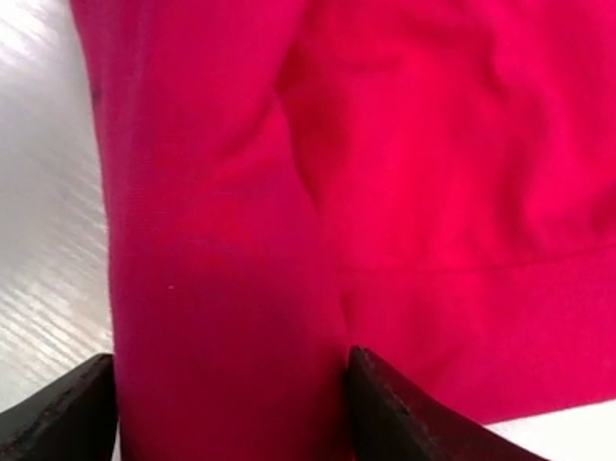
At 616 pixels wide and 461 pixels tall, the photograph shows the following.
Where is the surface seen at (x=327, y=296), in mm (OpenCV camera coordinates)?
(4, 14, 137)

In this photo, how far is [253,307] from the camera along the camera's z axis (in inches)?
4.96

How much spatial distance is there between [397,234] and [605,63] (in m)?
0.077

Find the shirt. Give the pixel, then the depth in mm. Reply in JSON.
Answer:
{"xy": [220, 378], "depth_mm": 123}

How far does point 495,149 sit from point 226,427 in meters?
0.113

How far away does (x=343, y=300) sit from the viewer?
0.177 metres

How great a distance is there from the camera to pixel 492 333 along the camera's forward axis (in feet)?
0.593

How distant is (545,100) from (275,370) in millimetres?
114

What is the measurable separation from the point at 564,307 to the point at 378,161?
6.8cm

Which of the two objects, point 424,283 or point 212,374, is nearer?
point 212,374

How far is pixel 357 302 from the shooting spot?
0.179 meters

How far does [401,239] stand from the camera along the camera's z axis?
0.598 ft

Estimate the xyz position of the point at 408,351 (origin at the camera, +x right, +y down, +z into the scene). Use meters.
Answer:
(0.028, 0.035, 0.179)

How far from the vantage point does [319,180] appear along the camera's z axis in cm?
17.8

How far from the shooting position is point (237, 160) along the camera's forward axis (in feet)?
0.429

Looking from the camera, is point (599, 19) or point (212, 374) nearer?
point (212, 374)

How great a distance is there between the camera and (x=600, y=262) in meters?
0.186
